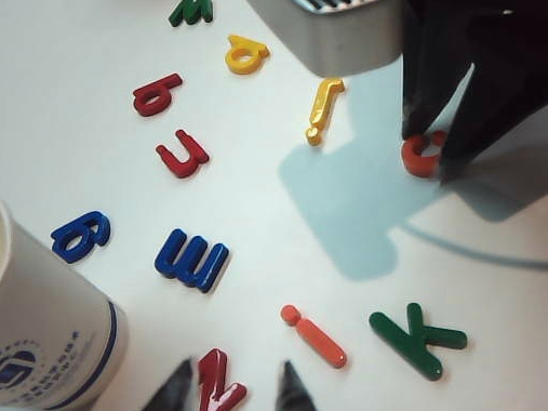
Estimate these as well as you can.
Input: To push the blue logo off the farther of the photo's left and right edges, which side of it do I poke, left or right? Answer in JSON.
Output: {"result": "left"}
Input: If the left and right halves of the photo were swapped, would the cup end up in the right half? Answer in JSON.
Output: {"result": "yes"}
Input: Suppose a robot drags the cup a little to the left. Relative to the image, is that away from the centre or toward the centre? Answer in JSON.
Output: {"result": "away from the centre"}
